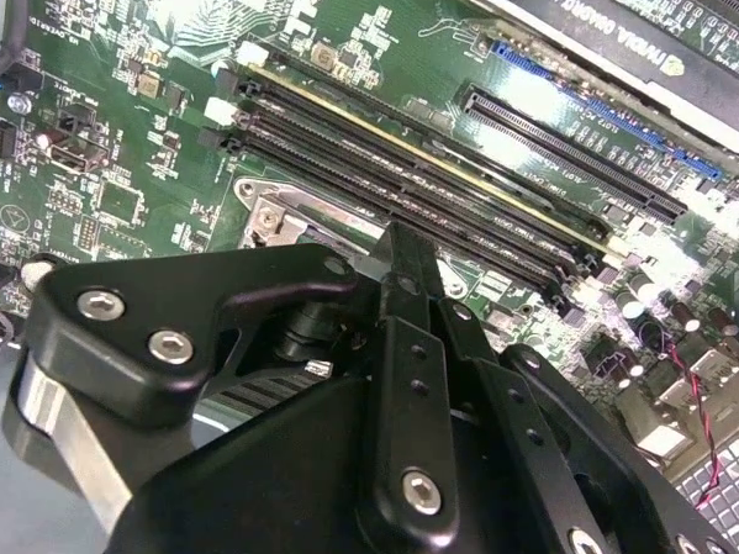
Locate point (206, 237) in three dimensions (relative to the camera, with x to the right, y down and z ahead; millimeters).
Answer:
(-68, -17, 204)

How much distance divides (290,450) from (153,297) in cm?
3.3

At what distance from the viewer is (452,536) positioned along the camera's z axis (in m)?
0.061

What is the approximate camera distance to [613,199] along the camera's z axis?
18.4 centimetres

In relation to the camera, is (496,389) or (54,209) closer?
(496,389)

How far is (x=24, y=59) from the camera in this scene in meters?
0.174

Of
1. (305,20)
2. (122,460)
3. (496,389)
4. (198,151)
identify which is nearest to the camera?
(122,460)

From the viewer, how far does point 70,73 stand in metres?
0.175

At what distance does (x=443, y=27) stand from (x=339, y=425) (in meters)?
0.137

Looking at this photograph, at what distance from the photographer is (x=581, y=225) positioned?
0.618ft

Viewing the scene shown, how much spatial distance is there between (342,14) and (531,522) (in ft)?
0.510

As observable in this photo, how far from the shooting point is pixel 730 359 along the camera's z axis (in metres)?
0.197

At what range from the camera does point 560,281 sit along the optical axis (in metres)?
0.193

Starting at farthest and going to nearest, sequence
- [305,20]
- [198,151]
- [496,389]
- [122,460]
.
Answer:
[198,151], [305,20], [496,389], [122,460]

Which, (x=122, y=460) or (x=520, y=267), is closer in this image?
(x=122, y=460)

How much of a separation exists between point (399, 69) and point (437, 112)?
20 millimetres

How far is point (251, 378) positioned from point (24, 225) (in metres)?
0.164

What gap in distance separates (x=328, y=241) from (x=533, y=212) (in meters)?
0.080

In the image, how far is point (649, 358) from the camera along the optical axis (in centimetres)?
21.8

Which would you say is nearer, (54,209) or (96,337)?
(96,337)

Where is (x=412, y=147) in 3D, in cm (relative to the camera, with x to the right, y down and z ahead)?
(1.5, -4.6, 17.4)

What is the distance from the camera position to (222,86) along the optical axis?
6.15 inches

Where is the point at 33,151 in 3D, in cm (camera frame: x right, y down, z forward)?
(-13.2, -5.0, 19.0)
